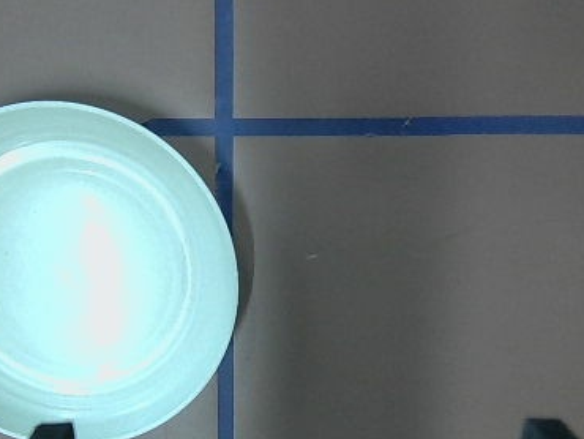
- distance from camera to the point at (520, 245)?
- It's about 42.4 centimeters away.
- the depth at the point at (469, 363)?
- Roughly 43.8 centimeters from the viewpoint.
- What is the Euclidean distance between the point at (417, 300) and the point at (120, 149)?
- It comes to 18.8 centimeters.
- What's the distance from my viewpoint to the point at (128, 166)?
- It's roughly 39.8 centimeters from the lens.
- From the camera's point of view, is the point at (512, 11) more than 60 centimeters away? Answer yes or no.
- no
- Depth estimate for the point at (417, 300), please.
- The depth is 42.9 centimeters.
